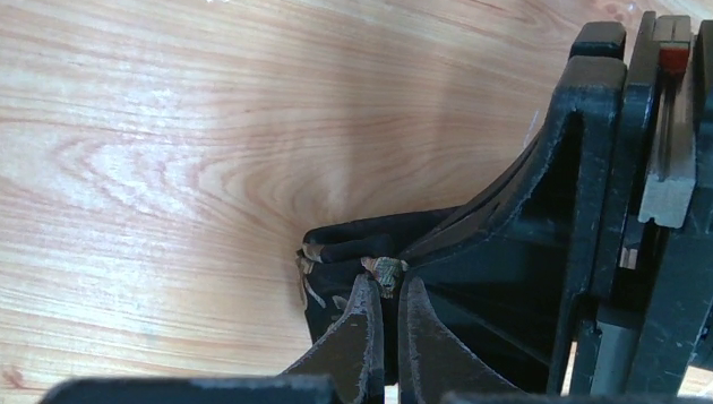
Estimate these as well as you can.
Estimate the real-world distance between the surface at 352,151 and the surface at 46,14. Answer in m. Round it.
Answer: 0.10 m or so.
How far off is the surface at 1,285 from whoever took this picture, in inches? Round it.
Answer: Roughly 7 in from the viewpoint.
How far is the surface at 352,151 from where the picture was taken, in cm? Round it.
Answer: 19 cm.
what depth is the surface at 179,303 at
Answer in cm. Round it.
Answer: 18 cm or so.
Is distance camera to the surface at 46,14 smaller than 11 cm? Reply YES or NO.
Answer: NO
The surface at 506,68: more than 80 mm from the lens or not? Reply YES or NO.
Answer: YES
